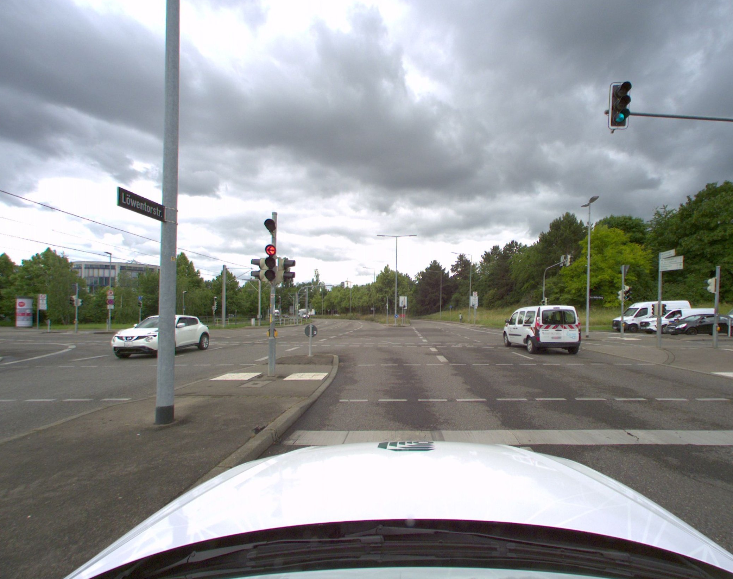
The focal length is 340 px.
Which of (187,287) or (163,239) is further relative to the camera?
(187,287)

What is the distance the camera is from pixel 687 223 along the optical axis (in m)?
41.9

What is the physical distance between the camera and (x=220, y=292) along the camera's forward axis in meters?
72.6

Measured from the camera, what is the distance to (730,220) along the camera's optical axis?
123 ft

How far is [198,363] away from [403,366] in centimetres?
648

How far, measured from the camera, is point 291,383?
752cm

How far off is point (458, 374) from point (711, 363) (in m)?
7.61

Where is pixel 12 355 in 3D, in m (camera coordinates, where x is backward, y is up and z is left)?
(-15.21, -2.71, 14.16)

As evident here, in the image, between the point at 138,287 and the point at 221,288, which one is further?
the point at 221,288

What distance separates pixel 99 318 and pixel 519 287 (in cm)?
7263

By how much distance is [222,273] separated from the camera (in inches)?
2886

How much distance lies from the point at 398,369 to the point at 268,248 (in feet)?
14.7

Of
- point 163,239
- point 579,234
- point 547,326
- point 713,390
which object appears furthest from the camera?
point 579,234

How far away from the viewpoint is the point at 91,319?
58.5 metres

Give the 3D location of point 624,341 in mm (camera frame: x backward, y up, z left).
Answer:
(-16594, -2706, -13655)

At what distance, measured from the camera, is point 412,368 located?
9182 mm

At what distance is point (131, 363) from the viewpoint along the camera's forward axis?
1188 centimetres

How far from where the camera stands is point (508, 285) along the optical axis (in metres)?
70.0

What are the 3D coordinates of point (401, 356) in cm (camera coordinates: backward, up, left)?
(-1189, -235, -128)

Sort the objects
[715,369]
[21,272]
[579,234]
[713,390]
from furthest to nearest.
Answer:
[21,272], [579,234], [715,369], [713,390]

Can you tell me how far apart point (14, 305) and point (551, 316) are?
242 feet

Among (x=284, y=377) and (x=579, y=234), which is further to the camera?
(x=579, y=234)

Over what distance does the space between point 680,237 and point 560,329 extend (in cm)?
4878
